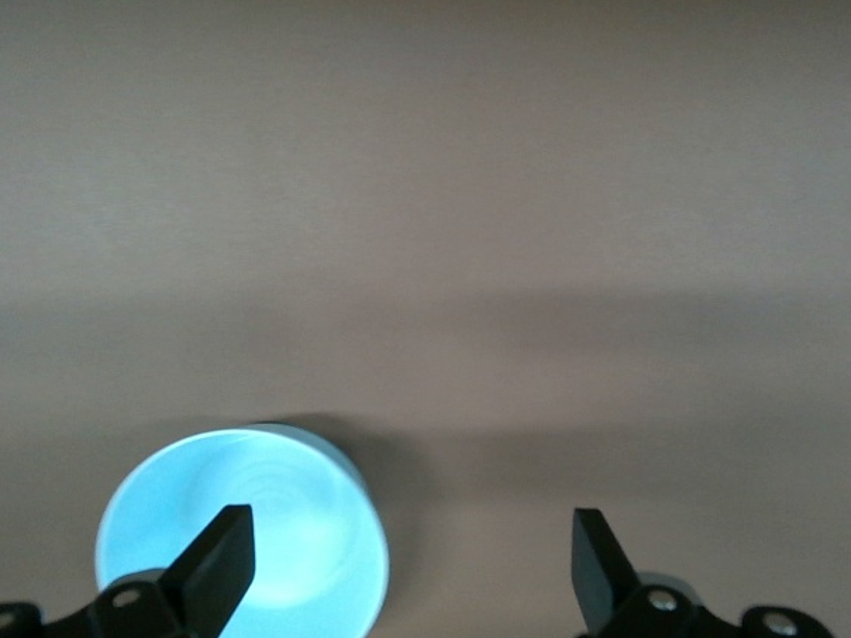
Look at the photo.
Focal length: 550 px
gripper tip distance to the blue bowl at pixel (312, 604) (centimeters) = 14
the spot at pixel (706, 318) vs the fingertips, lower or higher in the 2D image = higher
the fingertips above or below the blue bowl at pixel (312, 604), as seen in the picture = above
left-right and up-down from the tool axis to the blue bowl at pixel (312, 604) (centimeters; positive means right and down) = [-6, 9]
